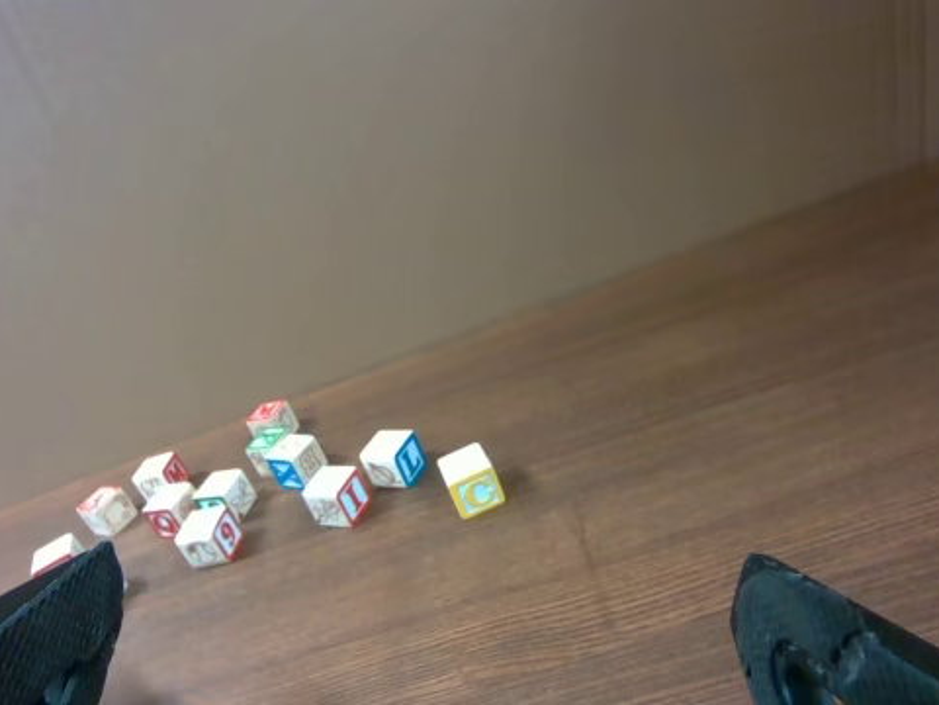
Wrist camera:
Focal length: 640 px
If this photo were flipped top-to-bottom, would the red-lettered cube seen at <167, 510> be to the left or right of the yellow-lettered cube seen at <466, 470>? Left.
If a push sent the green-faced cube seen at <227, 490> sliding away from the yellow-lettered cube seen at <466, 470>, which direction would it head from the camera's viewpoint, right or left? Left.
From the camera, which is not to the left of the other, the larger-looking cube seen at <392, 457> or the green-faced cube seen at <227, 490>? The larger-looking cube.
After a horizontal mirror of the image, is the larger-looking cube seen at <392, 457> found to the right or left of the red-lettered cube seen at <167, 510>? Left.
